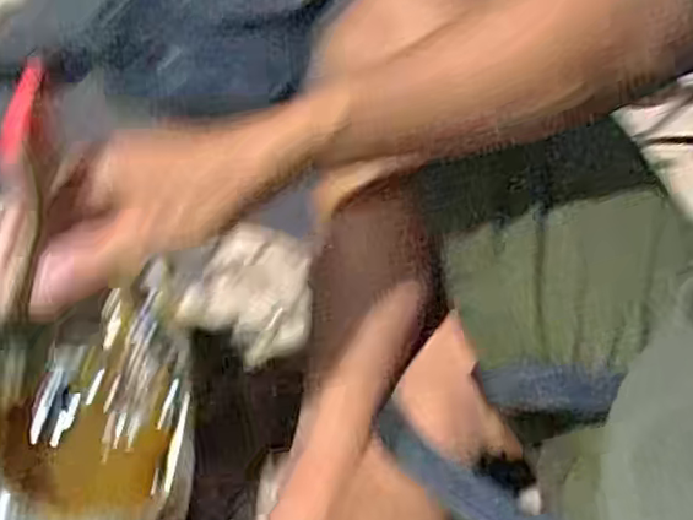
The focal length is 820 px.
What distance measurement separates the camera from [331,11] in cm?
80.0

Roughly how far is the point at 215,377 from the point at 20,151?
307 millimetres

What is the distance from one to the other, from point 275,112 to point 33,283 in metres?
0.152

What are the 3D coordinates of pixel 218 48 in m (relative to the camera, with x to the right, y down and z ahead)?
(-0.121, -0.201, 0.771)

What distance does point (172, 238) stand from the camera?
420 mm

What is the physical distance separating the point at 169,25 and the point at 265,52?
9.7 centimetres

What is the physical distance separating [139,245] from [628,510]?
281mm

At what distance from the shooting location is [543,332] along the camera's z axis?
50.9 centimetres

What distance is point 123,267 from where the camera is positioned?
42.2cm

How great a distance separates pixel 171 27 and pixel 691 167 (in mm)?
488

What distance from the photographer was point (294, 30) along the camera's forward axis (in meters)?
0.791

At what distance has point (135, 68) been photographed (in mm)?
758

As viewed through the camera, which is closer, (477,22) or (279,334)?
(477,22)

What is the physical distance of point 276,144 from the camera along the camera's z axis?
0.419 meters

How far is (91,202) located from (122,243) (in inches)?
1.02

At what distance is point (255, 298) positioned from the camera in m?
0.672

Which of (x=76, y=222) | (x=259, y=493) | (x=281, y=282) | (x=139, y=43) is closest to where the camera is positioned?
(x=76, y=222)

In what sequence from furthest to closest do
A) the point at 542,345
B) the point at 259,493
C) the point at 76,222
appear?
the point at 259,493 → the point at 542,345 → the point at 76,222

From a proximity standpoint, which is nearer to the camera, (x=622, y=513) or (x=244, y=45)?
(x=622, y=513)

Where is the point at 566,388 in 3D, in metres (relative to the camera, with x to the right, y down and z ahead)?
(0.130, 0.076, 0.496)

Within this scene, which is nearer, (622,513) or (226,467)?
(622,513)

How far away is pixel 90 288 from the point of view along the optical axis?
1.383ft

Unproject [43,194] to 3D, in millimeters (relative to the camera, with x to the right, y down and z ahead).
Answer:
(-148, -32, 395)
